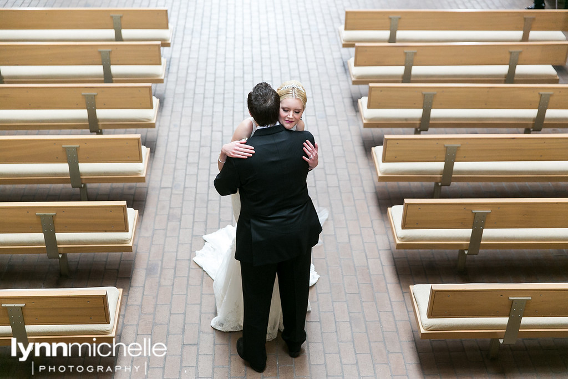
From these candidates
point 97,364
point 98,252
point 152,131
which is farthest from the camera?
point 152,131

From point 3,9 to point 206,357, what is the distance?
6.13 meters

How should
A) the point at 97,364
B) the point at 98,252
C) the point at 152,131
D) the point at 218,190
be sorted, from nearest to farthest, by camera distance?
the point at 218,190 → the point at 97,364 → the point at 98,252 → the point at 152,131

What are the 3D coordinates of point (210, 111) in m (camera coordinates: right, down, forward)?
(-0.96, -1.02, 7.85)

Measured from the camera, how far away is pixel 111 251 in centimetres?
531

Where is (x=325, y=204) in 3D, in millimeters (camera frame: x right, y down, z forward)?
(441, 160, 6422)

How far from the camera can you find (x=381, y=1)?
11016mm

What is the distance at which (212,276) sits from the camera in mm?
5480

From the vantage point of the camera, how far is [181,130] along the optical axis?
7.47m

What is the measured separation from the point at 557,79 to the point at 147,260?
18.9 feet

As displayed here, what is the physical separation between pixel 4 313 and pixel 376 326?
2.91 meters

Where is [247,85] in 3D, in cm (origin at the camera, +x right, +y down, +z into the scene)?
(-52, -146, 840)

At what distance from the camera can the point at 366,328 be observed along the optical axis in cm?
508

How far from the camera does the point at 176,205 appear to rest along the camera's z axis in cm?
634

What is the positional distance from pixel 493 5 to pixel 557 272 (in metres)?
6.76

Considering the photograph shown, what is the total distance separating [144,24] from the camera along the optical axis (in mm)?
8359

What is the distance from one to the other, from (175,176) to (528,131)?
13.8ft

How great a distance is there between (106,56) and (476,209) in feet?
15.8

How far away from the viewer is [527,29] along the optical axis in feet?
28.6

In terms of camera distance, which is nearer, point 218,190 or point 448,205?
point 218,190

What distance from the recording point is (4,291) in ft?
14.3

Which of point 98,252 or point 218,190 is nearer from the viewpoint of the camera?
point 218,190

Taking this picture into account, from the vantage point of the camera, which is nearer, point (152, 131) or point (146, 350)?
point (146, 350)
